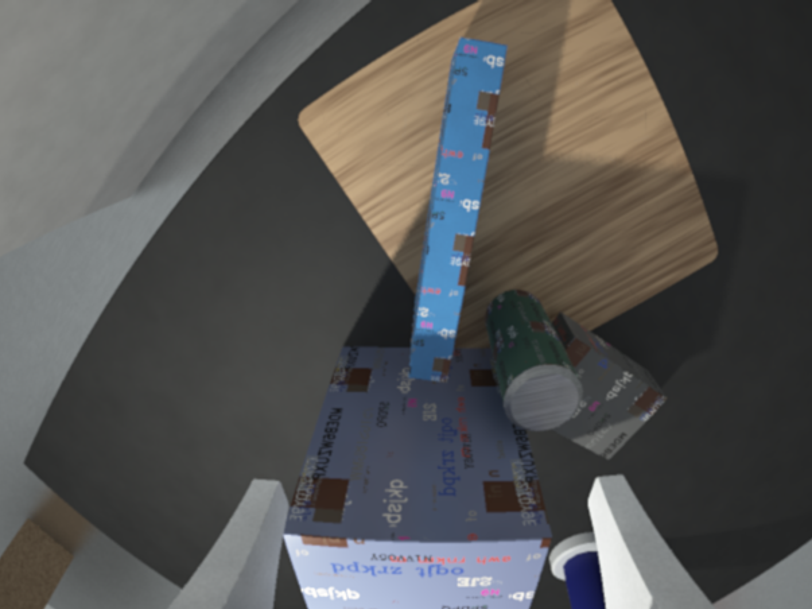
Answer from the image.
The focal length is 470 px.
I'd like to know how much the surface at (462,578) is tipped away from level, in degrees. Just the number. 0
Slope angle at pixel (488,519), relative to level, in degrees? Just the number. 90
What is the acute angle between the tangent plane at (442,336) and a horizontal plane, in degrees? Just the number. 0
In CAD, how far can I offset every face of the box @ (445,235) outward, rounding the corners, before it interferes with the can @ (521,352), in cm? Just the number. 3.7
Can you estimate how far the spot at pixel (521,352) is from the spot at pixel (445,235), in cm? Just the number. 9.9
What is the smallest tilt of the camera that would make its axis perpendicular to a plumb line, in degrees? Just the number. 66
